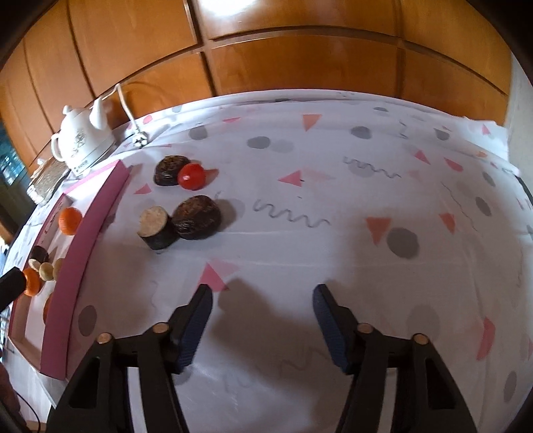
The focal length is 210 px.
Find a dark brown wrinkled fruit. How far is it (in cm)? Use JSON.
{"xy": [197, 218], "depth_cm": 15.1}
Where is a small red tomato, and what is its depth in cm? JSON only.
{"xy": [191, 176], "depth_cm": 19.5}
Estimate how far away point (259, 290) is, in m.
0.129
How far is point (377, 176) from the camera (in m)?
0.181
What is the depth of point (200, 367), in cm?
10.0
